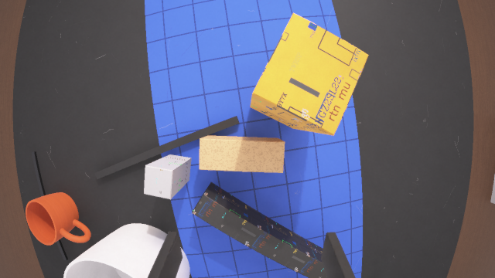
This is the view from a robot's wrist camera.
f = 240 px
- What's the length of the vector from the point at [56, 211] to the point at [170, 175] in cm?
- 21 centimetres
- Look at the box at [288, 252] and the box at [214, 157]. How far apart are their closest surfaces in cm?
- 3 centimetres
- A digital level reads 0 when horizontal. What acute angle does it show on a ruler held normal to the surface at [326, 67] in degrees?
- 90°
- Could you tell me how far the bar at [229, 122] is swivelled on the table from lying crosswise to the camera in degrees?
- 21°
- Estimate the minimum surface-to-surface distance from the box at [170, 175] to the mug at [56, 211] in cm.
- 15 centimetres
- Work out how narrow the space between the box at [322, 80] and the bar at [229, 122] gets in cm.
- 2 centimetres
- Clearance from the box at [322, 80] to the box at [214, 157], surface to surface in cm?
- 2 centimetres
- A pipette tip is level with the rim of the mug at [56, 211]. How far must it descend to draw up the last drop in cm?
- 6 centimetres
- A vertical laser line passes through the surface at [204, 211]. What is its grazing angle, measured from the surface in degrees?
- 90°
